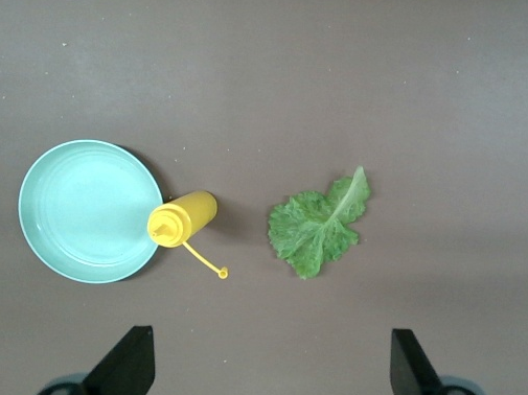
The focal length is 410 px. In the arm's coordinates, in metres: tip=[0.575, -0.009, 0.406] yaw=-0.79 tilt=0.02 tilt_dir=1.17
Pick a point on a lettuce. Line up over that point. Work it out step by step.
Lettuce: pixel (311, 235)
Spot straight below the gripper: (294, 206)
Offset right in the image ≈ 0.021 m
Offset up in the image ≈ -0.041 m
Image right, in the arm's axes = (cos(yaw), sin(yaw)) = (cos(-0.79), sin(-0.79)) = (0.704, -0.710)
Image up, in the arm's axes = (-sin(yaw), cos(yaw)) = (0.710, 0.704)
Move = offset right · image right + offset up · image up = 0.021 · (0.704, -0.710) + (-0.041) · (0.710, 0.704) = (-0.014, -0.044) m
New position = tip + move = (0.575, -0.009) + (-0.014, -0.044) = (0.561, -0.053) m
Length of the move = √((-0.014)² + (-0.044)²) = 0.046 m
Lined up before moving (within 0.02 m)? 0.046 ≥ 0.02, so no
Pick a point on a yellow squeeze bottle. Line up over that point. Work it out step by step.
Yellow squeeze bottle: pixel (178, 219)
Spot straight below the gripper: (294, 206)
Offset right in the image ≈ -0.119 m
Offset up in the image ≈ 0.007 m, ignoring height (the point only appears below the landing spot because of the viewpoint)
Image right, in the arm's axes = (cos(yaw), sin(yaw)) = (cos(-0.79), sin(-0.79)) = (0.704, -0.710)
Image up, in the arm's axes = (-sin(yaw), cos(yaw)) = (0.710, 0.704)
Move = offset right · image right + offset up · image up = -0.119 · (0.704, -0.710) + 0.007 · (0.710, 0.704) = (-0.079, 0.089) m
New position = tip + move = (0.575, -0.009) + (-0.079, 0.089) = (0.496, 0.080) m
Length of the move = √((-0.079)² + 0.089²) = 0.119 m
Lined up before moving (within 0.02 m)? 0.119 ≥ 0.02, so no
